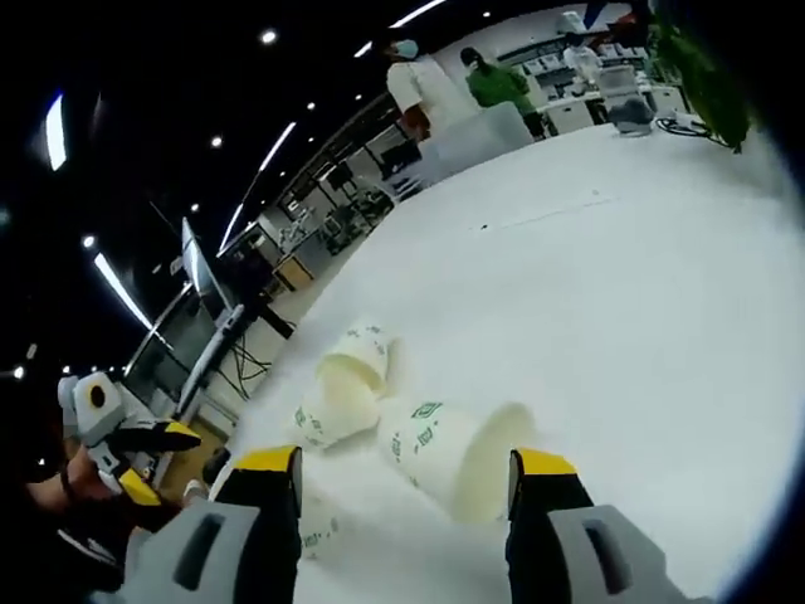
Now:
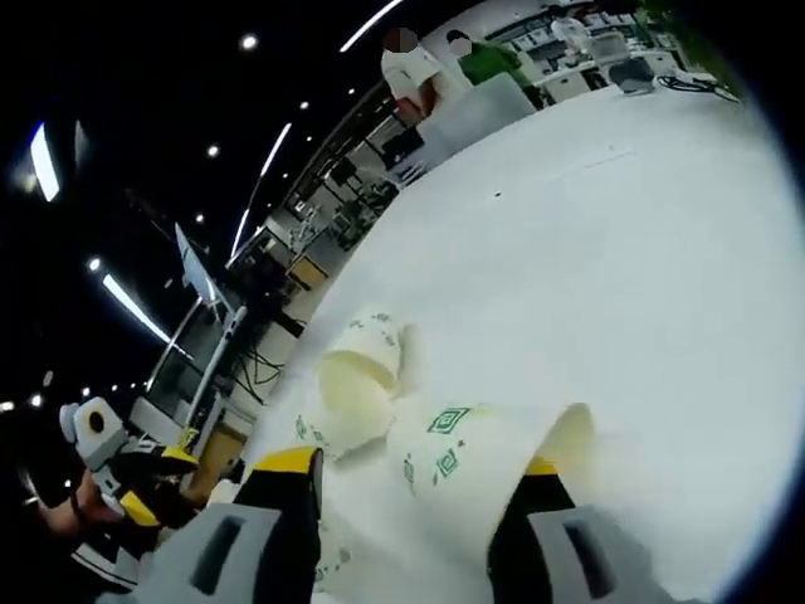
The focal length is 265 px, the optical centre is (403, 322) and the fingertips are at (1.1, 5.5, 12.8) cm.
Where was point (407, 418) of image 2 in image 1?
[393, 411]
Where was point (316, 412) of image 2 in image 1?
[315, 403]
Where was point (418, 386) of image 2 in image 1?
[402, 390]
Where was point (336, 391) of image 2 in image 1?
[333, 388]
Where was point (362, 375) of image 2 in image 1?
[355, 377]
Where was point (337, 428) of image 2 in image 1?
[332, 419]
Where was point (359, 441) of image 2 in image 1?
[348, 431]
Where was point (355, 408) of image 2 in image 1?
[347, 403]
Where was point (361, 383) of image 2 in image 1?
[353, 383]
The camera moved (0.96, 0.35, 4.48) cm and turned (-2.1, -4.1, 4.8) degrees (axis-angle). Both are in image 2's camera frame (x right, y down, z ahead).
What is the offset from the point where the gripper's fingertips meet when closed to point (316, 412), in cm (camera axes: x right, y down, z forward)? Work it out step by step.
Match in image 1: (315, 403)
Lens distortion: small
Corrected for the turn = (315, 403) rotated by (2.1, 4.1, -4.8) degrees = (343, 397)
Parallax in x = 343 - 316 = 27 px
Pixels from centre = 343 - 403 = -60 px
Depth = (focal length * move right - pixels from centre * move ahead) / parallax = (265 * 0.96 - (-60) * 4.48) / 27 = (254.4 - (-268.8)) / 27 = 523.2 / 27 = 19.4 cm
Right of the camera ≈ -6.9 cm
Down from the camera ≈ 7.1 cm
Offset = (right, down, depth) - fingertips = (-6.9, 7.1, 19.4) - (1.1, 5.5, 12.8) = (-8.0, 1.6, 6.6) cm
Between the fingers? no
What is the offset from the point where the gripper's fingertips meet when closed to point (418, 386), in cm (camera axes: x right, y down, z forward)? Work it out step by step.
Match in image 1: (402, 390)
Lens distortion: small
Corrected for the turn = (402, 390) rotated by (2.1, 4.1, -4.8) degrees = (426, 379)
Parallax in x = 426 - 418 = 8 px, too small to triangulate
Estimated depth ≈ 22.1 cm
Right of the camera ≈ 1.2 cm
Down from the camera ≈ 5.5 cm
Offset = (right, down, depth) - fingertips = (1.2, 5.5, 22.1) - (1.1, 5.5, 12.8) = (0.1, 0.0, 9.3) cm
Between the fingers? no
